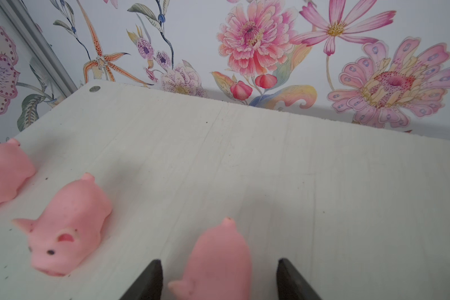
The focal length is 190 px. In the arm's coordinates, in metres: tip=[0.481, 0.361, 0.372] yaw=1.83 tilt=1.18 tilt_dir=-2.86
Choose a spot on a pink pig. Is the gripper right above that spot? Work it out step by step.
Pink pig: at (211, 292)
Going straight down, the gripper lands at: (220, 271)
Offset right in the picture ≈ -0.002 m
Offset up in the picture ≈ -0.011 m
Picture right, in the arm's axes = (cos(yaw), sin(yaw)) = (cos(1.83), sin(1.83)) = (-0.256, 0.967)
Picture up, in the arm's axes = (-sin(yaw), cos(yaw)) = (-0.967, -0.256)
Move = offset right * picture right + offset up * picture up = -0.002 * (-0.256, 0.967) + (-0.011) * (-0.967, -0.256) = (0.011, 0.001) m
Goal = tip + move = (0.481, 0.361) + (0.011, 0.001) = (0.492, 0.362) m
Length of the move = sqrt(0.011^2 + 0.001^2) = 0.011 m
Lined up (within 0.02 m)? 0.011 < 0.02, so yes
